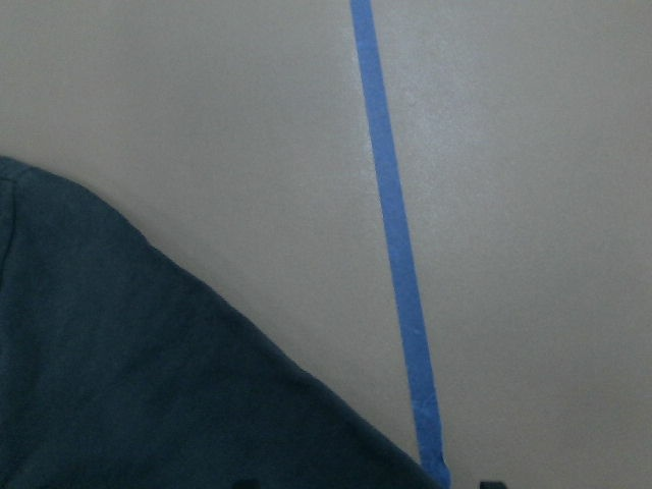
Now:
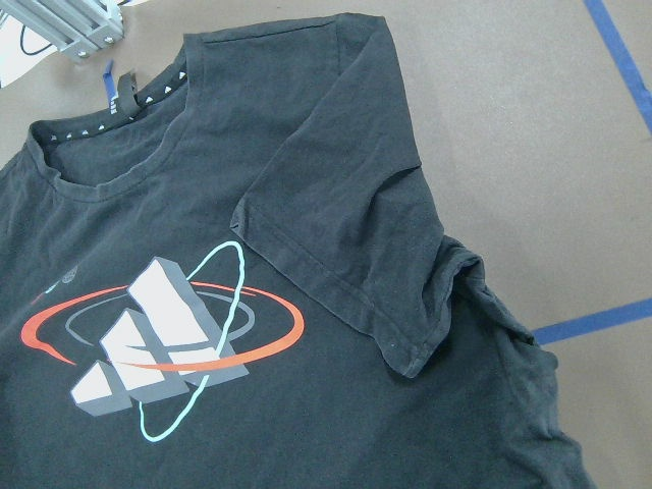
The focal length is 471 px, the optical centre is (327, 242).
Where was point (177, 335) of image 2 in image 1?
out of view
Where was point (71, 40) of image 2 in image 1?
out of view
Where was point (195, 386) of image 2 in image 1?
out of view
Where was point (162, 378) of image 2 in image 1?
out of view
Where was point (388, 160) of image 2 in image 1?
out of view
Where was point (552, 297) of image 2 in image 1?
out of view
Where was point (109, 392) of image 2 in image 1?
out of view
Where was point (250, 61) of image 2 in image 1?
out of view
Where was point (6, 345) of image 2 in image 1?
out of view
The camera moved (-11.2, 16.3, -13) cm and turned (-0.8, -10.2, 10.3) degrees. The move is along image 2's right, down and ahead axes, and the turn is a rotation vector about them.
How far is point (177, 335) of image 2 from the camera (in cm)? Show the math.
Same point in image 1: out of view, so can't triangulate
Estimated depth ≈ 37.3 cm
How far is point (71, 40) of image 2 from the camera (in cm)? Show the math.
Same point in image 1: out of view, so can't triangulate
Estimated depth ≈ 45.2 cm
